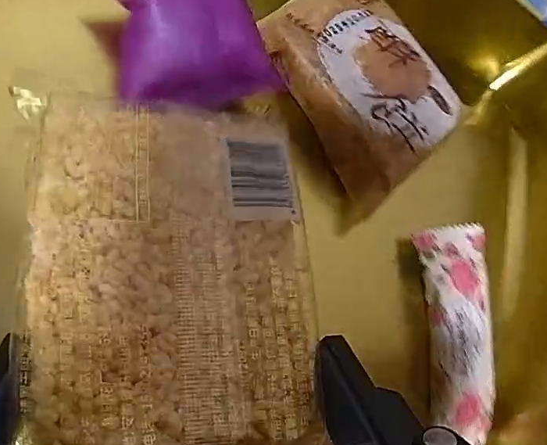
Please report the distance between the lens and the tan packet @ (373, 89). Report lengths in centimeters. Its depth is about 15.6 centimeters.
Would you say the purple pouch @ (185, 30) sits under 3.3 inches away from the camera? No.
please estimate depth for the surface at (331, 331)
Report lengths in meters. Around 0.157 meters.
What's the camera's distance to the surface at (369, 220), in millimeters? The surface at (369, 220) sits about 174 millimeters away.
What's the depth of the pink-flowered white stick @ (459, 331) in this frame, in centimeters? That's 15.3 centimeters.
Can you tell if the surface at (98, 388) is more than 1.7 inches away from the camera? Yes.
